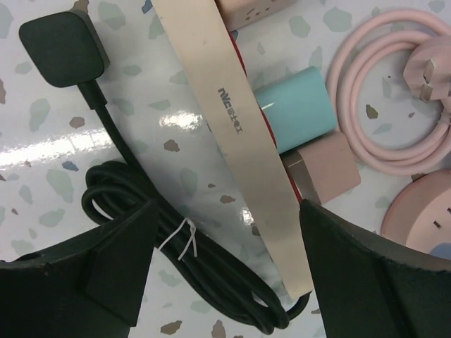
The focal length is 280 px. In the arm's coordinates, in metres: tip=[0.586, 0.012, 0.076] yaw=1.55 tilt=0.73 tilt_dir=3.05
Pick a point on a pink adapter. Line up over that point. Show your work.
Pink adapter: at (320, 165)
Where the gripper would land: (224, 185)
Error right in the image ≈ 0.061 m
Error up in the image ≈ 0.018 m
Image right, in the arm's axes = (cos(yaw), sin(yaw)) = (cos(1.55), sin(1.55)) = (0.021, 1.000)
Image up, in the arm's axes = (-sin(yaw), cos(yaw)) = (-1.000, 0.021)
Move = error right · image right + error up · image up = 0.061 · (0.021, 1.000) + 0.018 · (-1.000, 0.021) = (-0.017, 0.061) m
Target = tip + move = (0.586, 0.012) + (-0.017, 0.061) = (0.569, 0.073) m
Distance to move = √((-0.017)² + 0.061²) = 0.063 m
Lined up already (within 0.02 m)? 0.063 ≥ 0.02, so no
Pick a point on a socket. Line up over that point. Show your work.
Socket: at (239, 141)
Where the gripper would land: (224, 185)
Error right in the image ≈ 0.006 m
Error up in the image ≈ 0.035 m
Image right, in the arm's axes = (cos(yaw), sin(yaw)) = (cos(1.55), sin(1.55)) = (0.021, 1.000)
Image up, in the arm's axes = (-sin(yaw), cos(yaw)) = (-1.000, 0.021)
Move = error right · image right + error up · image up = 0.006 · (0.021, 1.000) + 0.035 · (-1.000, 0.021) = (-0.035, 0.007) m
Target = tip + move = (0.586, 0.012) + (-0.035, 0.007) = (0.551, 0.019) m
Distance to move = √((-0.035)² + 0.007²) = 0.036 m
Lined up already (within 0.02 m)? 0.036 ≥ 0.02, so no
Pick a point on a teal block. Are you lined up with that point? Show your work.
Teal block: at (296, 105)
Where the gripper would land: (224, 185)
Error right in the image ≈ 0.042 m
Error up in the image ≈ 0.055 m
Image right, in the arm's axes = (cos(yaw), sin(yaw)) = (cos(1.55), sin(1.55)) = (0.021, 1.000)
Image up, in the arm's axes = (-sin(yaw), cos(yaw)) = (-1.000, 0.021)
Move = error right · image right + error up · image up = 0.042 · (0.021, 1.000) + 0.055 · (-1.000, 0.021) = (-0.054, 0.043) m
Target = tip + move = (0.586, 0.012) + (-0.054, 0.043) = (0.532, 0.055) m
Distance to move = √((-0.054)² + 0.043²) = 0.069 m
Lined up (within 0.02 m)? 0.069 ≥ 0.02, so no
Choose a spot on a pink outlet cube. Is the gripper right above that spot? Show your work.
Pink outlet cube: at (254, 10)
Where the gripper would land: (224, 185)
Error right in the image ≈ 0.016 m
Error up in the image ≈ 0.106 m
Image right, in the arm's axes = (cos(yaw), sin(yaw)) = (cos(1.55), sin(1.55)) = (0.021, 1.000)
Image up, in the arm's axes = (-sin(yaw), cos(yaw)) = (-1.000, 0.021)
Move = error right · image right + error up · image up = 0.016 · (0.021, 1.000) + 0.106 · (-1.000, 0.021) = (-0.106, 0.018) m
Target = tip + move = (0.586, 0.012) + (-0.106, 0.018) = (0.480, 0.030) m
Distance to move = √((-0.106)² + 0.018²) = 0.108 m
Lined up (within 0.02 m)? 0.108 ≥ 0.02, so no
